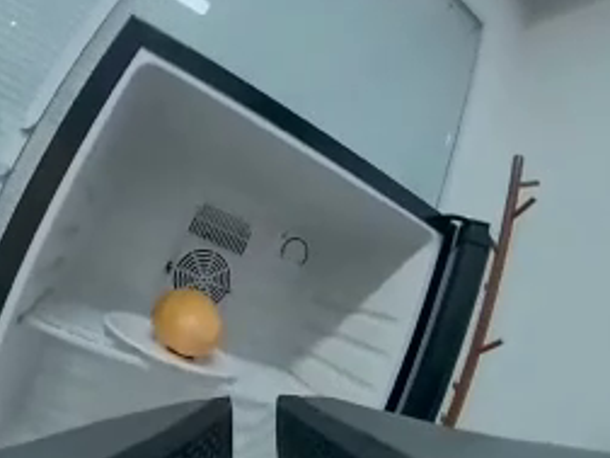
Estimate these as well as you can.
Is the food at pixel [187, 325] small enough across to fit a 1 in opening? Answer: No.
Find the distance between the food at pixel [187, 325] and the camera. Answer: 13.2 in.
